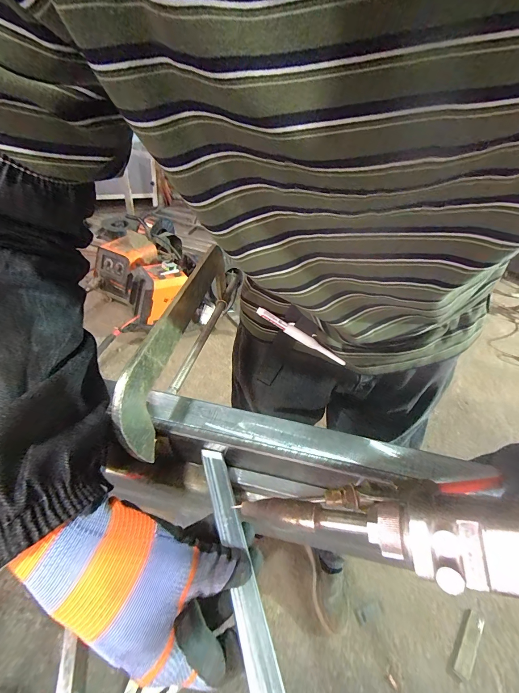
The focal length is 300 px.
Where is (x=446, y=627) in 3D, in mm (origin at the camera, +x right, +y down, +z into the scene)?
(539, 807, 875)

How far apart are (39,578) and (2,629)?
939 millimetres

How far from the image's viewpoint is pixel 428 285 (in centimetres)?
27.9

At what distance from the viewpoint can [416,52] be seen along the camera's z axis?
6.02 inches

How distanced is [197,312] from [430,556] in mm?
1523

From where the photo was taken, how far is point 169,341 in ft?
0.990

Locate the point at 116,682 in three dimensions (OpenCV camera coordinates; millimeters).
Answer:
(-324, 763, 691)

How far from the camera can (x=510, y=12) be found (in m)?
0.135

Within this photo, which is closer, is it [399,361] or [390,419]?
[399,361]

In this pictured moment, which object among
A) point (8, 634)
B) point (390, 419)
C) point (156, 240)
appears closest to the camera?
point (390, 419)

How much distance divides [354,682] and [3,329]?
1.106 m

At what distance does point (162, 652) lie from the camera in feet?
0.533

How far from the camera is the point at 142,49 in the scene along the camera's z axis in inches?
6.18

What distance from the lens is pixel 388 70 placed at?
159 mm

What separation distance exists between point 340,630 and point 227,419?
0.885m

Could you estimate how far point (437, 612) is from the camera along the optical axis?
89.6 cm

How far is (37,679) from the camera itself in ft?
2.269

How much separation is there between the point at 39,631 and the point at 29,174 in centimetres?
103.0

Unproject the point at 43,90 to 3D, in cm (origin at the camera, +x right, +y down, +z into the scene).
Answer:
(-12.1, -14.4, 17.1)

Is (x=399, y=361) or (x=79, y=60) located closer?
(x=79, y=60)

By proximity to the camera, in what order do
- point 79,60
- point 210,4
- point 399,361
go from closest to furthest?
point 210,4 < point 79,60 < point 399,361

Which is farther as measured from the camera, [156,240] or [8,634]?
[156,240]

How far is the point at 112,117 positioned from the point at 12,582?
1112mm
